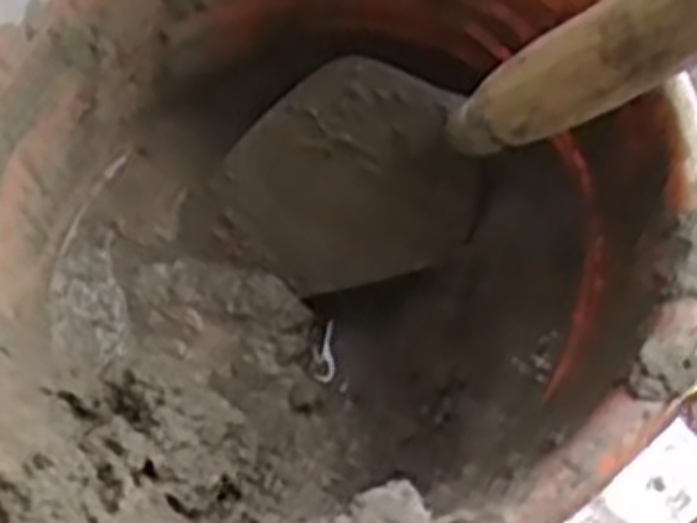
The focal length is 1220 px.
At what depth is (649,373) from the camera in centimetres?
37.5

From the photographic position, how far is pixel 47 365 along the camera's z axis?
19.53 inches

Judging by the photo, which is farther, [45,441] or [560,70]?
[45,441]

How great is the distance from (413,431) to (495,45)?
16.2 centimetres

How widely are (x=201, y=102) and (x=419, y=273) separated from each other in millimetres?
126

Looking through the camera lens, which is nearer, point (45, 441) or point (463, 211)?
point (45, 441)

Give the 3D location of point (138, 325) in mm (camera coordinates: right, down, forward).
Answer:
(-90, 28, 532)

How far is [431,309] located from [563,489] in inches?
6.08

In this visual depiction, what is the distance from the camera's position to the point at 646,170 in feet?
1.386

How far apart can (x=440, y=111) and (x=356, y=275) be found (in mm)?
86

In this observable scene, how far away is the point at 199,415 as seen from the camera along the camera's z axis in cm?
48.3

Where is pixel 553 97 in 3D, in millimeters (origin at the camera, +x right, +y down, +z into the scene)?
(69, -56, 407)

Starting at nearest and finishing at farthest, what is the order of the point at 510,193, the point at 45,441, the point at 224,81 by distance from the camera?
the point at 45,441
the point at 510,193
the point at 224,81

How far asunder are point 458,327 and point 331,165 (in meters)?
0.086

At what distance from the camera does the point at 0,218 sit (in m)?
0.476

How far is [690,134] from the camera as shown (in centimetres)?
40.8

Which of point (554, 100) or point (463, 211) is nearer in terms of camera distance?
point (554, 100)

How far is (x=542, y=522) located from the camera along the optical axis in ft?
1.190

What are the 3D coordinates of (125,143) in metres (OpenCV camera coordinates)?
(-0.096, -0.051, 0.538)

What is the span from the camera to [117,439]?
47.1 centimetres

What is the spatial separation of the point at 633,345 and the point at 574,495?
0.058m

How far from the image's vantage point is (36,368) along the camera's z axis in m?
0.481

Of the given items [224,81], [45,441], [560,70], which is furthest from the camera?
[224,81]
